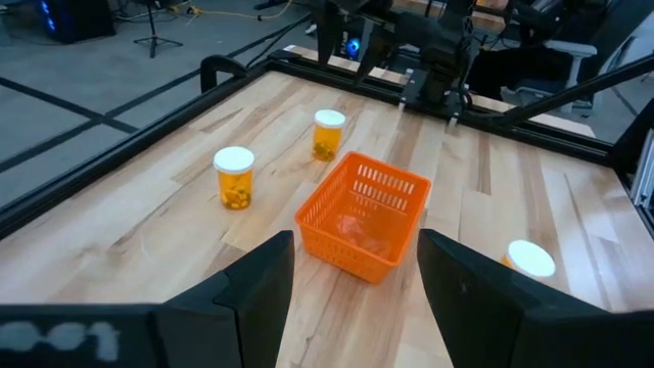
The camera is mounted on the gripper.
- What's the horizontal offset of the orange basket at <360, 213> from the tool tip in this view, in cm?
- Right by 2.9 cm
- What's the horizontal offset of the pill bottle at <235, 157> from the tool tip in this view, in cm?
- Left by 11.9 cm
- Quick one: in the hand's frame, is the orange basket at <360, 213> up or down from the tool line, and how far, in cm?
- Down by 12.4 cm
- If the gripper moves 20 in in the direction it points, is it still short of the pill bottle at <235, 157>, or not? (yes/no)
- No
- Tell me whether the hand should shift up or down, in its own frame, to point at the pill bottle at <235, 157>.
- Down
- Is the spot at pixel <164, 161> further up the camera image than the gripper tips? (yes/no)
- Yes
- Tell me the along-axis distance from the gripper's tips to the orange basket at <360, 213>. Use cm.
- About 29.7 cm
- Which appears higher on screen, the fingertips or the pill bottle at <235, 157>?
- The pill bottle at <235, 157>
